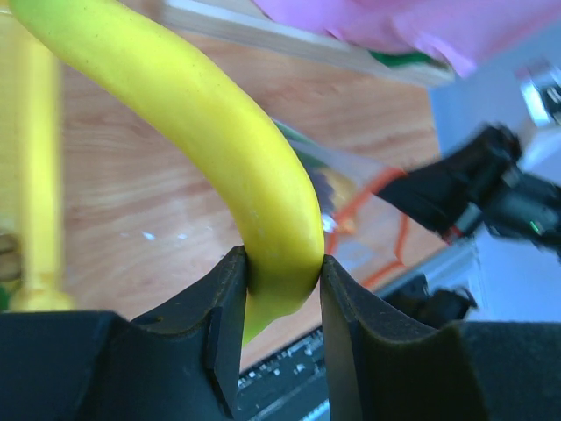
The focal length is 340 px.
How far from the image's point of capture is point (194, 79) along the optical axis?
0.105 meters

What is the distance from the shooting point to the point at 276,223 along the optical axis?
11.9cm

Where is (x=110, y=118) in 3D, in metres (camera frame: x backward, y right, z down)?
(-0.403, -0.209, -0.112)

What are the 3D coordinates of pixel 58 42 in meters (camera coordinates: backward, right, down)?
(-0.105, -0.071, -0.053)

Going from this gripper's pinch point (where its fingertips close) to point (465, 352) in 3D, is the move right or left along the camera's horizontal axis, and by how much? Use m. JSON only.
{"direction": "right", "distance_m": 0.019}

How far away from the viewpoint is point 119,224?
40.7 centimetres

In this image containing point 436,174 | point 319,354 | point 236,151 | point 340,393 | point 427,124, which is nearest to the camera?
point 340,393

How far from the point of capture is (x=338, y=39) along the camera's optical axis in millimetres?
530

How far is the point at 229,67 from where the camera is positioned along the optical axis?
19.05 inches

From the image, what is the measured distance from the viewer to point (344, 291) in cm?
9.6

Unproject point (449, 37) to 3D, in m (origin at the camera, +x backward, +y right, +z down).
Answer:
(-0.394, 0.190, -0.205)

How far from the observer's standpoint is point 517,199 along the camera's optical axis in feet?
0.922

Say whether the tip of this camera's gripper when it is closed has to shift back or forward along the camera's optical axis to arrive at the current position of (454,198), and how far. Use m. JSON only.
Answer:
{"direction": "forward", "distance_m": 0.161}

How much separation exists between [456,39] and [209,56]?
31.3 centimetres

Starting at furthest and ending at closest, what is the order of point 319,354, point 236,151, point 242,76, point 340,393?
1. point 319,354
2. point 242,76
3. point 236,151
4. point 340,393

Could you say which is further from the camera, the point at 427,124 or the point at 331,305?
the point at 427,124

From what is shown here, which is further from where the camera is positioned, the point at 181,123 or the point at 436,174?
the point at 436,174

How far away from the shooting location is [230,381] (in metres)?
0.101

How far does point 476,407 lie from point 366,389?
0.111 feet

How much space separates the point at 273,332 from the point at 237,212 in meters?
0.438

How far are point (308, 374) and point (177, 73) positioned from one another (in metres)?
0.546

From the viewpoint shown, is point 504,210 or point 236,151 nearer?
point 236,151

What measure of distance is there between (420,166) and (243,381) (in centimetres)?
38.2

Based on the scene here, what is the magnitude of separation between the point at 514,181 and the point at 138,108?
0.282 metres

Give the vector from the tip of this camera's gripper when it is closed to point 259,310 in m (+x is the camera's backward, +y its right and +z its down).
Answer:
(0.005, -0.011, 0.022)

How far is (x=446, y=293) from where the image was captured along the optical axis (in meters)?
0.558

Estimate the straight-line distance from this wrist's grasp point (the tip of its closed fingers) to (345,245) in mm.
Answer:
453
